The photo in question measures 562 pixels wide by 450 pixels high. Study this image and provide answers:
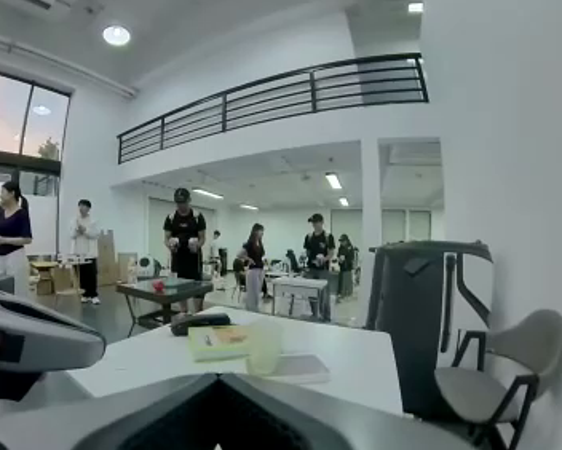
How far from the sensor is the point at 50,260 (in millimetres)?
3607

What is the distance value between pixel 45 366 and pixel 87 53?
255.88 inches

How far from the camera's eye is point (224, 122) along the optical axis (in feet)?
13.154

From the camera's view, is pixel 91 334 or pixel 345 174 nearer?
pixel 91 334

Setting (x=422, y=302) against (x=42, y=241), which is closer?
(x=422, y=302)

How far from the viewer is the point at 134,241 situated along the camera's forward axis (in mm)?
5556

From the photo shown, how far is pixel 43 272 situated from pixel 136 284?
3.674m

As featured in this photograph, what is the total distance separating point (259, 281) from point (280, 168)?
2270 millimetres

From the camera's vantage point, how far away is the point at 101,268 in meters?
4.394

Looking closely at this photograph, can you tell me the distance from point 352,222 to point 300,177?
2.028 meters

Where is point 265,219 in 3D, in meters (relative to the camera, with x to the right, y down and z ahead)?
(-0.414, -0.162, 6.822)

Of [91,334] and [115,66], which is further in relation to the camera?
[115,66]

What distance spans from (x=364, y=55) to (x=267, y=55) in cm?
158.8

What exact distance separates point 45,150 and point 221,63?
4.106 metres

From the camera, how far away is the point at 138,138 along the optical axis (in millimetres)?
4859

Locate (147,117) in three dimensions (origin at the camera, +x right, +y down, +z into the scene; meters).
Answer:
(-2.899, -2.582, 4.808)

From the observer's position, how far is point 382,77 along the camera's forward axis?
3205 mm

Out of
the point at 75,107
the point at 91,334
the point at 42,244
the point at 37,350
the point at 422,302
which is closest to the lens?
the point at 37,350

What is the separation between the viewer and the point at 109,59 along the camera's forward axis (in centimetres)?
406.6

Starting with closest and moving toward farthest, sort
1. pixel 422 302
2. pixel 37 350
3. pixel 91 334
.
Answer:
pixel 37 350 < pixel 91 334 < pixel 422 302

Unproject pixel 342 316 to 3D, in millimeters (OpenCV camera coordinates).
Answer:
(1062, 1485, 3891)

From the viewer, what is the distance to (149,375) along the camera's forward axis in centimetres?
39.6

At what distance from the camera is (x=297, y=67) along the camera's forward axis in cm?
366.5
